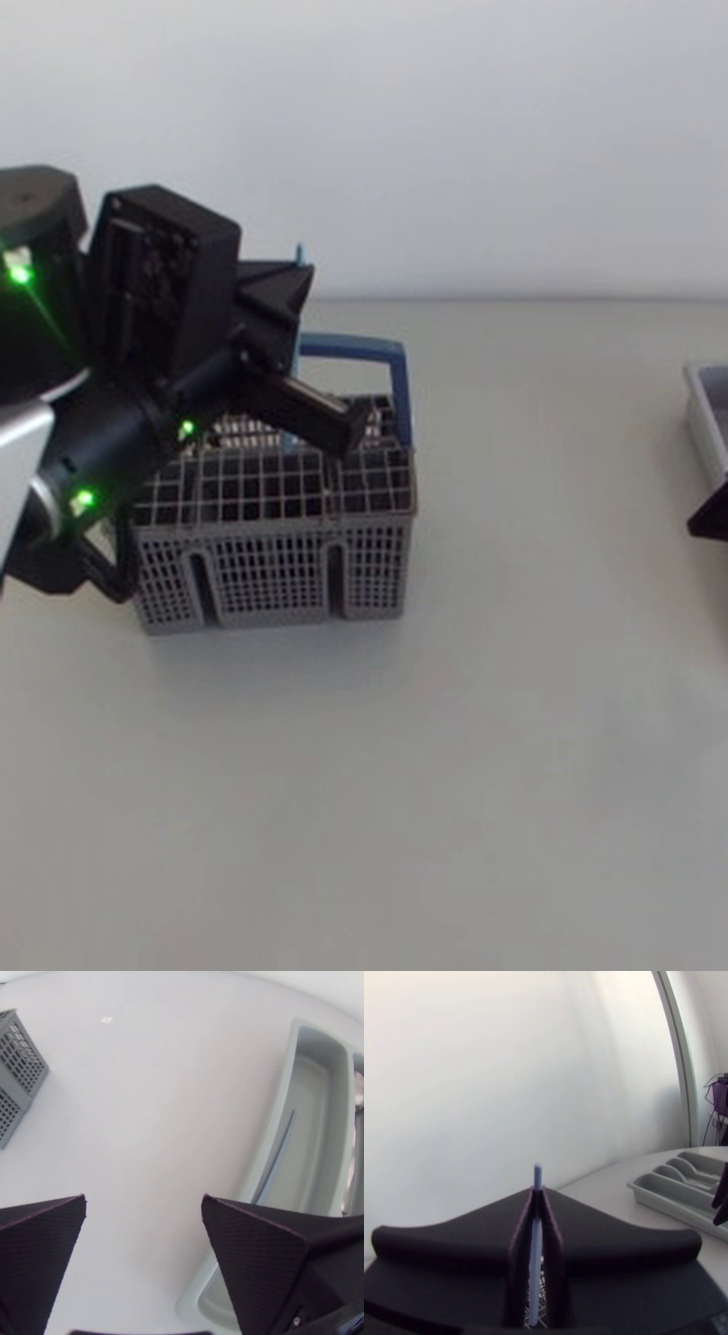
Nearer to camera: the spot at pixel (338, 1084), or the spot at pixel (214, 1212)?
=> the spot at pixel (214, 1212)
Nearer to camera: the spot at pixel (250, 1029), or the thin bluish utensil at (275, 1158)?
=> the thin bluish utensil at (275, 1158)
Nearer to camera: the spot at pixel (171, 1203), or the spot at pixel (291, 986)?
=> the spot at pixel (171, 1203)
